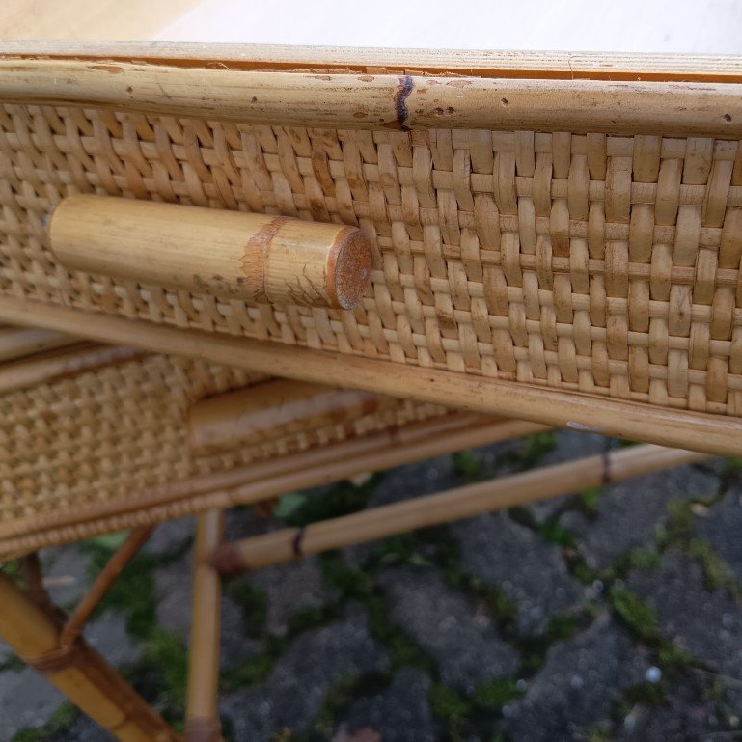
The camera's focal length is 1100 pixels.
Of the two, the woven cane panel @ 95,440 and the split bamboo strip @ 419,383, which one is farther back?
The woven cane panel
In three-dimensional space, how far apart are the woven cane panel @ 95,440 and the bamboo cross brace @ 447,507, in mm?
Approx. 184 millimetres
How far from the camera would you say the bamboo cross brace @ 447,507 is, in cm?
Approx. 54.0 centimetres
